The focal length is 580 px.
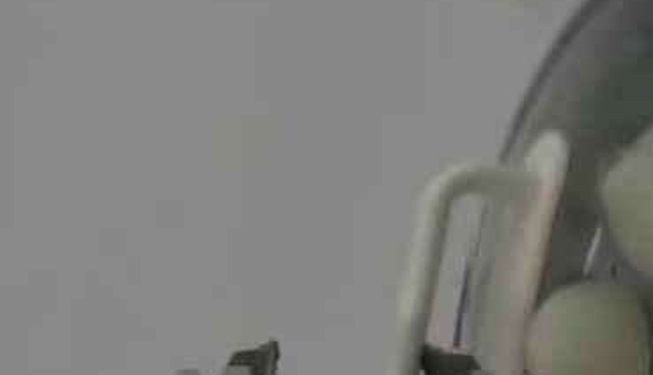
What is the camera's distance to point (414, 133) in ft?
2.090

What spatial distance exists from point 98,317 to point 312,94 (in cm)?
31.9

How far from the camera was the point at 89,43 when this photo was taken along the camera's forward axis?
0.605 m

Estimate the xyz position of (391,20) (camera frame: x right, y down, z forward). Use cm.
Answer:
(7.2, -18.1, 64.3)

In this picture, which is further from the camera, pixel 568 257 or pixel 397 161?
pixel 397 161

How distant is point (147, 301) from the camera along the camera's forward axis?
22.97 inches

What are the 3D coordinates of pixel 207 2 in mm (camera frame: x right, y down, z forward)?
(-126, -195, 628)

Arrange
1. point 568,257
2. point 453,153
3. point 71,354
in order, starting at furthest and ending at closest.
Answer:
point 453,153, point 71,354, point 568,257

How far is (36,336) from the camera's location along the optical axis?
567mm

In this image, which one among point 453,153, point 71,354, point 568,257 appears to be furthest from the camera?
point 453,153

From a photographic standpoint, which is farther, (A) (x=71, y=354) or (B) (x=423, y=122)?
(B) (x=423, y=122)

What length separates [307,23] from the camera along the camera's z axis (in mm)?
642

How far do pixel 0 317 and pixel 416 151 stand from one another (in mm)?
456

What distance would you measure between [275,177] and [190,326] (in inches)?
6.91

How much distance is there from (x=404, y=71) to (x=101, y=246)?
1.208 ft

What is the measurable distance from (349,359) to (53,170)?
35.7cm

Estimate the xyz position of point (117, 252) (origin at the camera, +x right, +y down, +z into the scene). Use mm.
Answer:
(-213, 66, 590)

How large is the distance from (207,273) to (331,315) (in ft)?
0.441

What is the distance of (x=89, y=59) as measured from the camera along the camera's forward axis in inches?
23.77

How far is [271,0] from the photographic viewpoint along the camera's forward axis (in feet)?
2.111

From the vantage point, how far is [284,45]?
64.1 cm

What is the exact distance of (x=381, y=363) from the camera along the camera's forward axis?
0.592 metres
